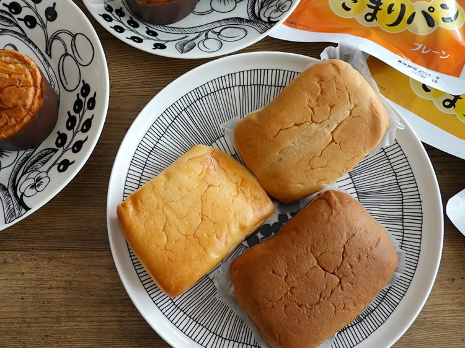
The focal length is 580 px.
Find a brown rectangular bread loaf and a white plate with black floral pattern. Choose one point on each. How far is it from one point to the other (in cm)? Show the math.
Brown rectangular bread loaf: pixel (314, 273), depth ≈ 39.8 cm
White plate with black floral pattern: pixel (369, 182), depth ≈ 44.2 cm
Difference across the image ≈ 7.7 cm
Depth difference = 44.2 - 39.8 = 4.4 cm
Straight-line distance = √(difference across the image² + depth difference²) = √(7.7² + 4.4²) = 8.9 cm
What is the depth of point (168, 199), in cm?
40.5
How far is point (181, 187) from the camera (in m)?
0.41
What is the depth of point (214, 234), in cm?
40.1
